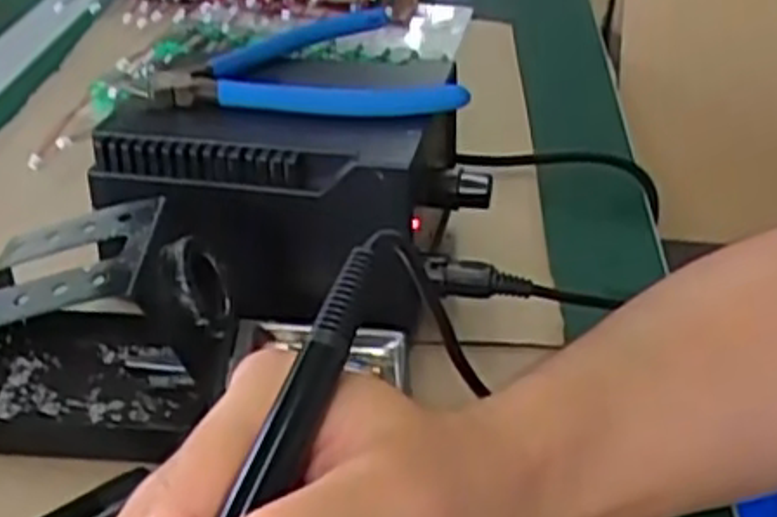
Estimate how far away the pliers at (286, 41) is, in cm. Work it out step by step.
Edge pixels: (148, 91), (469, 91)
Actual span across the line of sight ≈ 14.9 cm
Span in the image = 469 - 148 = 321 px
Focal length ≈ 1000 px
Depth = focal length · actual span / span in the image = 1000 · 14.9 / 321 = 46.4 cm
